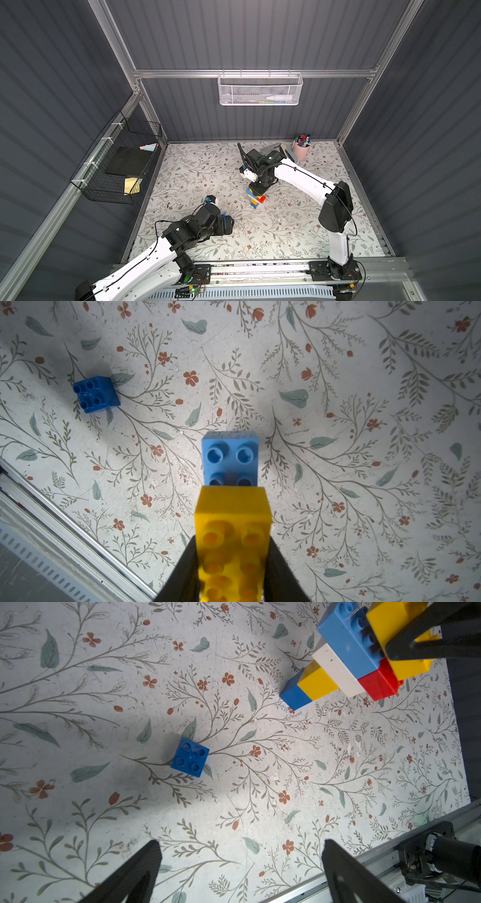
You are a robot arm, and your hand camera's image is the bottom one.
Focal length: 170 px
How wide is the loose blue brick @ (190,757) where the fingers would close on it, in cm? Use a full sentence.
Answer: The loose blue brick @ (190,757) is approximately 3.2 cm in width.
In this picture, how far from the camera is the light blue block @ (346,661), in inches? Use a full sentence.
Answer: Seen from the camera, the light blue block @ (346,661) lies at a depth of 6.2 in.
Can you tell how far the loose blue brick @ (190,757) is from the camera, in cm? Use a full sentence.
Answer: From the lens, the loose blue brick @ (190,757) is about 17.6 cm away.
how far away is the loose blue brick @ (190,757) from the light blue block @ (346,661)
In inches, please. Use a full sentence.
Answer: The light blue block @ (346,661) and the loose blue brick @ (190,757) are 6.9 in apart.
